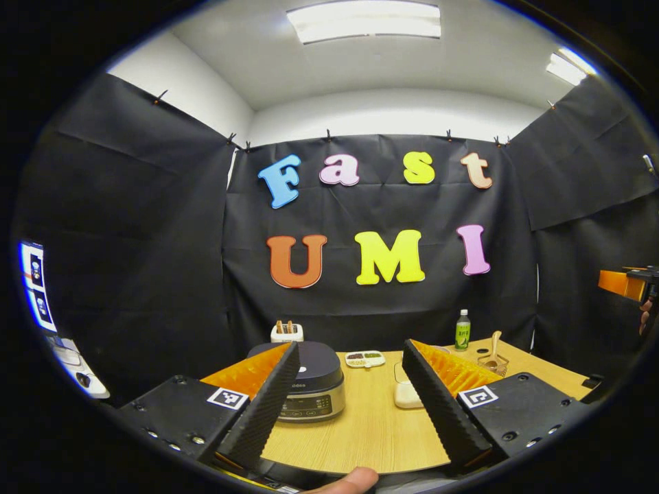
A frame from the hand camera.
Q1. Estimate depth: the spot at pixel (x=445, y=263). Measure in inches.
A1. It's 40.8 inches away.

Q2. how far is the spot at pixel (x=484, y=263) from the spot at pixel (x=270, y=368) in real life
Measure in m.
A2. That's roughly 1.240 meters.

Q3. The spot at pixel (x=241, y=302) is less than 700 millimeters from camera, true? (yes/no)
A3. No.

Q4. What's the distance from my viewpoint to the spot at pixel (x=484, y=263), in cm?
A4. Maybe 97.7 centimeters.

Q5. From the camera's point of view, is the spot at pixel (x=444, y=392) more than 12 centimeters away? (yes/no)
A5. No.

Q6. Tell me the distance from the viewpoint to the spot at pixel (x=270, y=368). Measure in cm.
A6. Depth: 10.8 centimeters.

